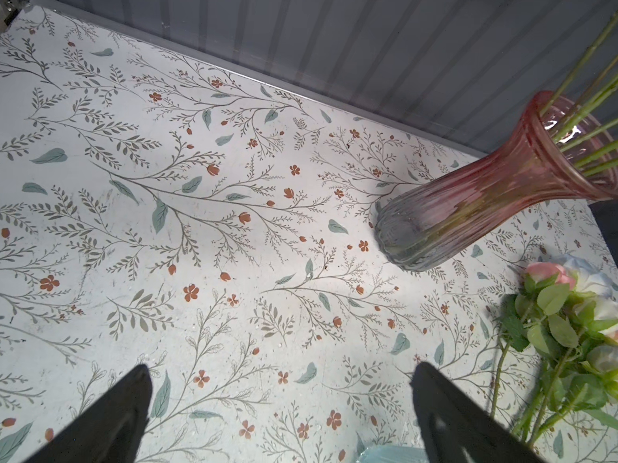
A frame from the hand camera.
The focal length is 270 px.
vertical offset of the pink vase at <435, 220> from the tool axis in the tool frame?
4.3 cm down
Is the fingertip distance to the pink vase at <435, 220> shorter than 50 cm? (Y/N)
Y
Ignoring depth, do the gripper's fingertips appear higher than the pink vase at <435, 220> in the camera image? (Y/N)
N
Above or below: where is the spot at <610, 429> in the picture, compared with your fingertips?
below
